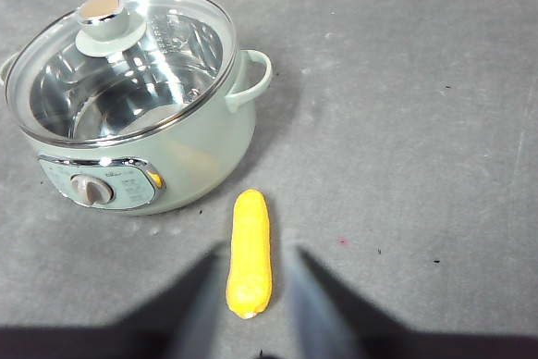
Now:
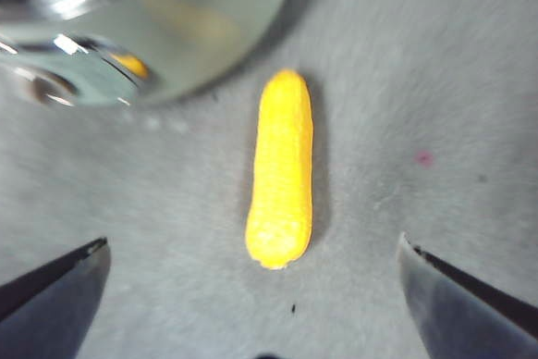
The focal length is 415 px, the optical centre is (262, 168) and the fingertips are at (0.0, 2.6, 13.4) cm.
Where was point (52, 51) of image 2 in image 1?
[108, 165]
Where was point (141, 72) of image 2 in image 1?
[160, 184]
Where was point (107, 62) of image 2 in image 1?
[142, 173]
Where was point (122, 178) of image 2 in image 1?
[129, 270]
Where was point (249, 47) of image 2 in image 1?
[225, 177]
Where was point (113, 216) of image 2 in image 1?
[120, 298]
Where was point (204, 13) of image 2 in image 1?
[199, 154]
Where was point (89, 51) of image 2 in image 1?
[132, 165]
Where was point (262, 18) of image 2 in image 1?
[233, 159]
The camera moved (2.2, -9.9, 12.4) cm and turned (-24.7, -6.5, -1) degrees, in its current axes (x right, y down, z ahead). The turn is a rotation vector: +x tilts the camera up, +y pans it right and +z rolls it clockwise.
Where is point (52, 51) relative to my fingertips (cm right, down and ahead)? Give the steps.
In image 1: (108, 165)
Lens distortion: small
With the camera's turn undone = (108, 165) rotated by (24.7, 6.5, 1) degrees = (149, -26)
Parallax in x = 149 - 52 = 97 px
Pixels from centre = 149 - 262 = -113 px
Depth = (focal length · move right - pixels from centre · move ahead) / parallax = (415 · 2.2 - (-113) · 12.4) / 97 = (913 - (-1401.2)) / 97 = 2314.2 / 97 = 23.9 cm
Right of the camera = (x - centre x) · depth / focal length = (52 - 262) · 23.9 / 415 = -12.1 cm
Down from the camera = (y - centre y) · depth / focal length = (51 - 168) · 23.9 / 415 = -6.7 cm
Offset = (right, down, depth) - fingertips = (-12.1, -6.7, 23.9) - (0.0, 2.6, 13.4) = (-12.1, -9.3, 10.5) cm
Between the fingers? no
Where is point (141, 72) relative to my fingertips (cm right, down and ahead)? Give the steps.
In image 1: (160, 184)
Lens distortion: small
With the camera's turn undone = (160, 184) rotated by (24.7, 6.5, 1) degrees = (205, -4)
Parallax in y = -4 - 72 = -76 px
Pixels from centre = -4 - 168 = -172 px
Depth = (focal length · move down - pixels from centre · move ahead) / parallax = (415 · (-9.9) - (-172) · 12.4) / (-76) = (-4108.5 - (-2132.8)) / (-76) = -1975.7 / (-76) = 26.0 cm
Right of the camera = (x - centre x) · depth / focal length = (141 - 262) · 26.0 / 415 = -7.6 cm
Down from the camera = (y - centre y) · depth / focal length = (72 - 168) · 26.0 / 415 = -6.0 cm
Offset = (right, down, depth) - fingertips = (-7.6, -6.0, 26.0) - (0.0, 2.6, 13.4) = (-7.6, -8.6, 12.6) cm
Between the fingers? no
